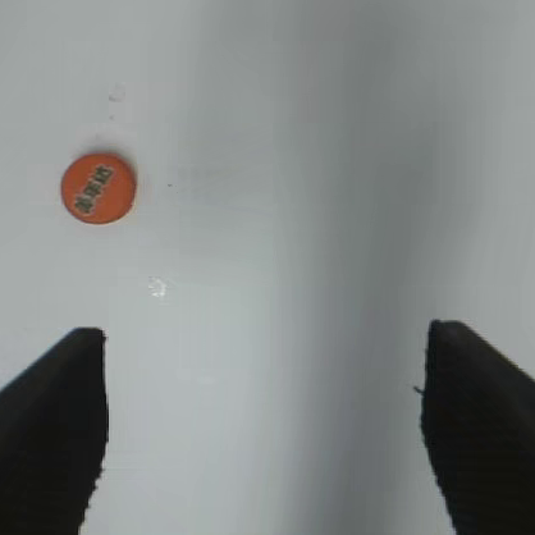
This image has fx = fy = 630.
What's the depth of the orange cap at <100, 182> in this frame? 10 in
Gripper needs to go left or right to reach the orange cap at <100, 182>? Left
